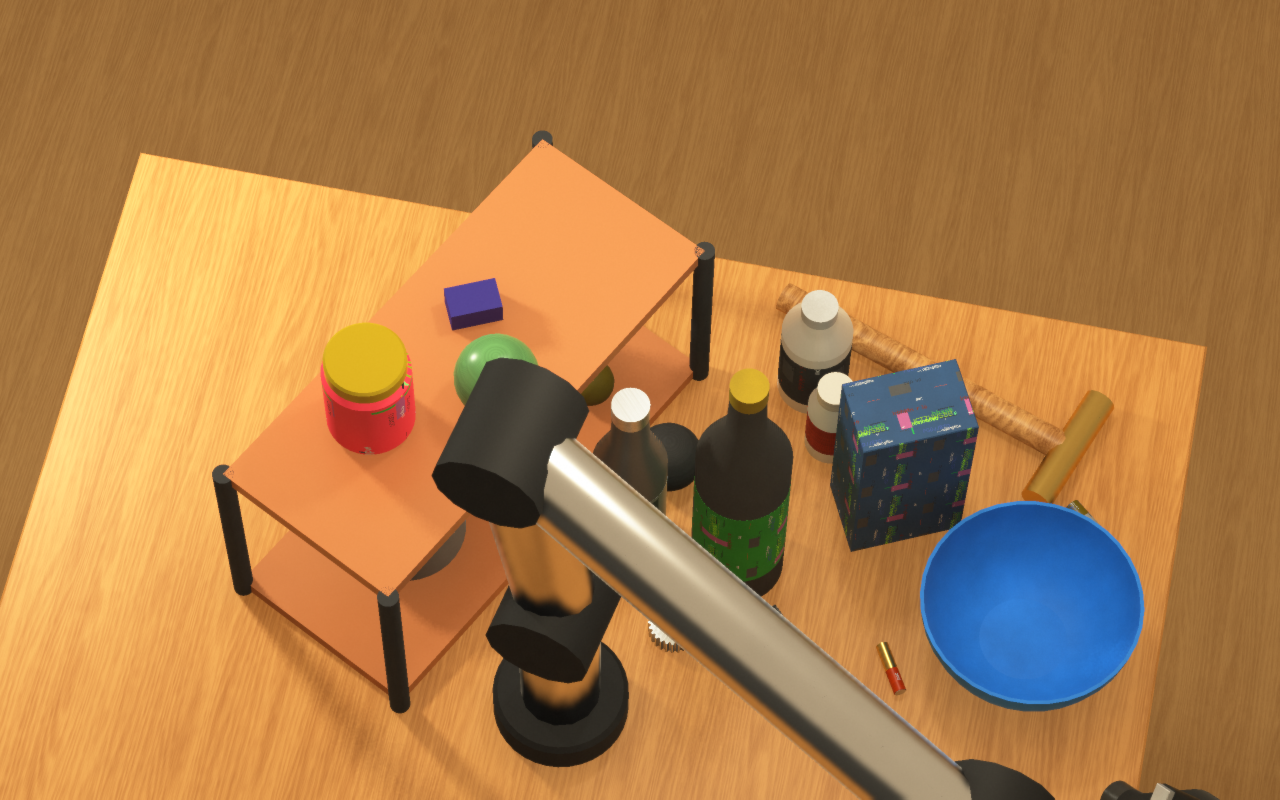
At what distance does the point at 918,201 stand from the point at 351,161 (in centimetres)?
63.2

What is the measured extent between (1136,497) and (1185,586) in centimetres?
89.0

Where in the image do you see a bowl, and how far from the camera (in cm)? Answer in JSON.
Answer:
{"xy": [1031, 605], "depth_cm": 312.4}

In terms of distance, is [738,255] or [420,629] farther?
[738,255]

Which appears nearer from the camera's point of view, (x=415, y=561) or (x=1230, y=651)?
(x=415, y=561)

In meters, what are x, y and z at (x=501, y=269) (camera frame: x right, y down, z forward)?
(-0.109, -0.103, 3.039)

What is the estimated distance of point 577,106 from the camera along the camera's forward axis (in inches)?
169.94

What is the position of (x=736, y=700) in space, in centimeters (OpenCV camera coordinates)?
(7.7, 24.1, 308.6)

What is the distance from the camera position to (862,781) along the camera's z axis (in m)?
2.680

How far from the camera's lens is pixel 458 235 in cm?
305.4

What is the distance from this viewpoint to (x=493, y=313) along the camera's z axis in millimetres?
3005

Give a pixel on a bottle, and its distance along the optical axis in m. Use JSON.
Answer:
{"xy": [812, 347], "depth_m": 3.122}

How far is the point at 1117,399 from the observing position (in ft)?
10.560

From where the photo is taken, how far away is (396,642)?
2.959 metres

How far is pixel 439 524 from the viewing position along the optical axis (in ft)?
9.622

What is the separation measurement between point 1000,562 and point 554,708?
1.292 ft

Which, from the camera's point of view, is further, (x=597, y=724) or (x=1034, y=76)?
(x=1034, y=76)

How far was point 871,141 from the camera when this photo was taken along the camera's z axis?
429.8cm

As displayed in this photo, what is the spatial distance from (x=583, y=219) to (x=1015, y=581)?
1.512 feet
